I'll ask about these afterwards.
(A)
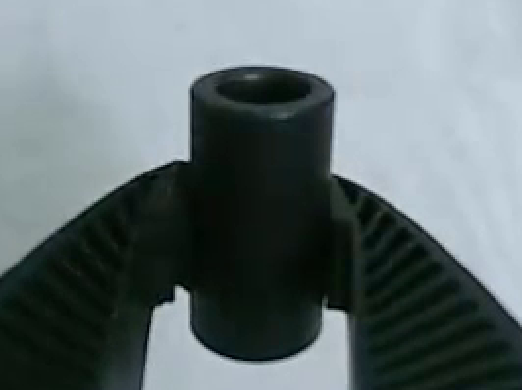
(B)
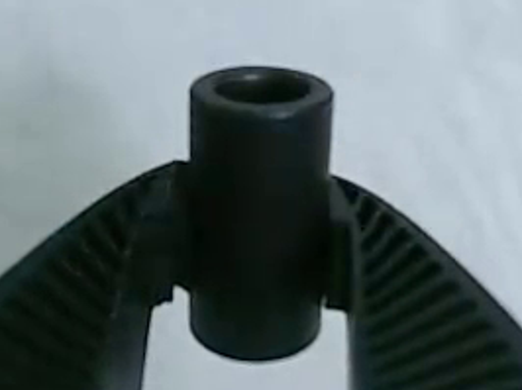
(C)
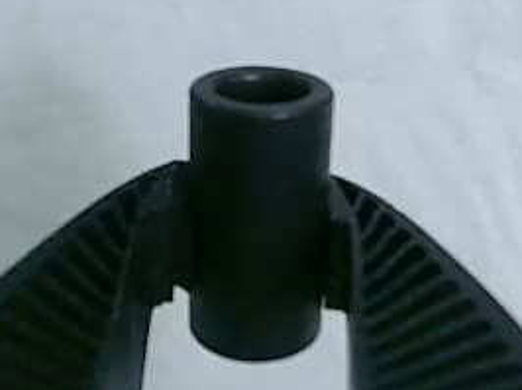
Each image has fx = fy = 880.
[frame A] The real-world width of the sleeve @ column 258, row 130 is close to 0.021 m.
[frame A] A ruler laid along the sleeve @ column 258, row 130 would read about 0.044 m.
